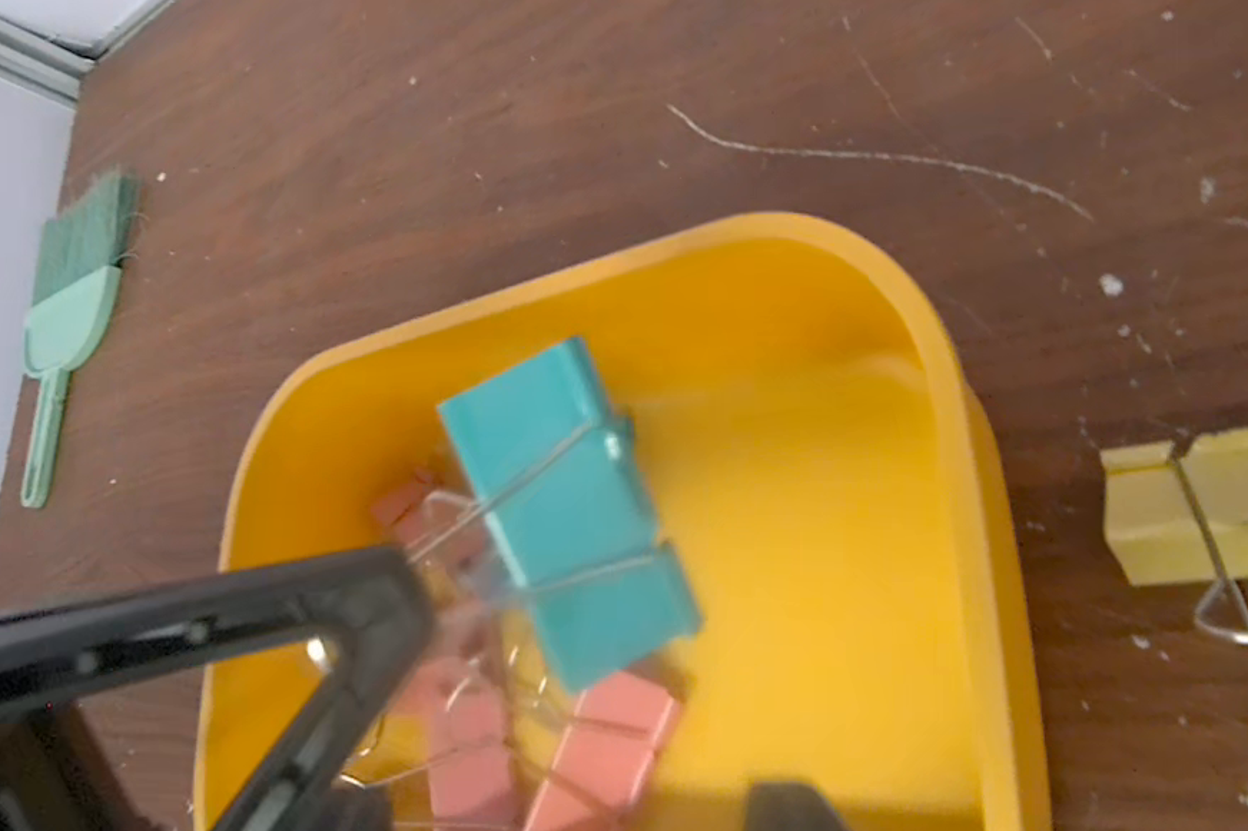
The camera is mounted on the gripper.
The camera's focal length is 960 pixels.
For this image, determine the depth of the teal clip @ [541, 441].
The depth is 16.5 centimeters.
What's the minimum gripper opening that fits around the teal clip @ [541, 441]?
About 2.7 centimeters, judging by the image.
